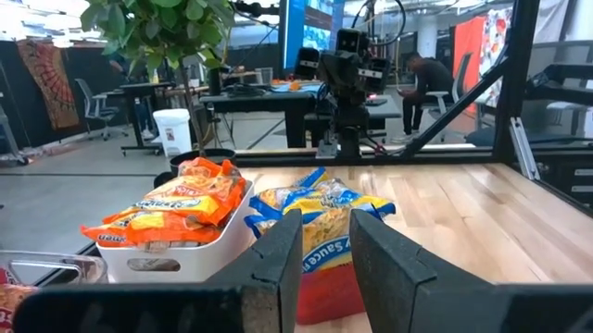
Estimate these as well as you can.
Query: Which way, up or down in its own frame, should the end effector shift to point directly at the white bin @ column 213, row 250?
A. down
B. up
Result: A
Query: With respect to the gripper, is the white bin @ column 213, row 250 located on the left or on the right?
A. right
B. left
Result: B
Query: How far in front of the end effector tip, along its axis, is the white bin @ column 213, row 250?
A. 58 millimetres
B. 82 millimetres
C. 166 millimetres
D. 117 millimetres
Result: C
